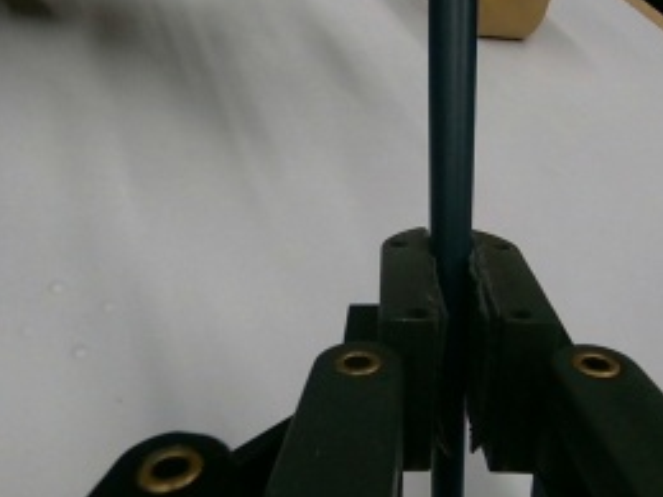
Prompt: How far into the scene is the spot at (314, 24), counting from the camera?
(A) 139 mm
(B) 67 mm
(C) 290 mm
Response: C

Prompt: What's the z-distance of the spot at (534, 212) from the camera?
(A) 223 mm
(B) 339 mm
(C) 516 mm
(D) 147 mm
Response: A

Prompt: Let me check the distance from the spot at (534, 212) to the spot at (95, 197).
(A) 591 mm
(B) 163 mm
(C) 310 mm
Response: B

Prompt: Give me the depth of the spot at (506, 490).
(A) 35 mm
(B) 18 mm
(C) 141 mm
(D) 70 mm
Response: C

